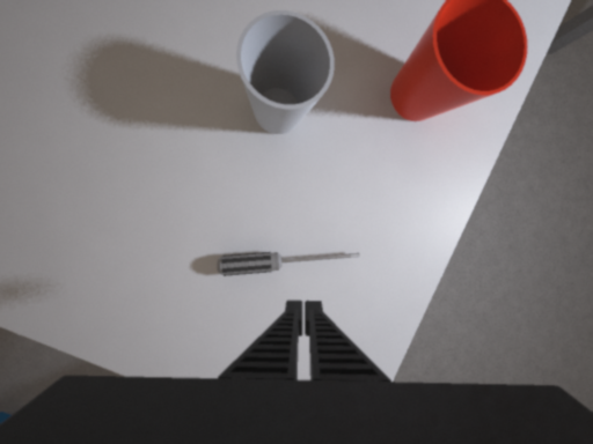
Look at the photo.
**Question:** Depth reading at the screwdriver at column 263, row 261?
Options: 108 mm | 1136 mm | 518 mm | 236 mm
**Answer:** 236 mm

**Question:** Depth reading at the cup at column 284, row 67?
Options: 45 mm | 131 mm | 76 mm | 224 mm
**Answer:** 224 mm

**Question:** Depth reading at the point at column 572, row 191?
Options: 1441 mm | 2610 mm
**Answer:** 1441 mm

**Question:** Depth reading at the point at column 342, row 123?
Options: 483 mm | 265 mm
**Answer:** 265 mm

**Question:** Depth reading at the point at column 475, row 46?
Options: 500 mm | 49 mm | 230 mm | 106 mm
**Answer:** 230 mm

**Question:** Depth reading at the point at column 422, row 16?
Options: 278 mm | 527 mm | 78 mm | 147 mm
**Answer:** 278 mm

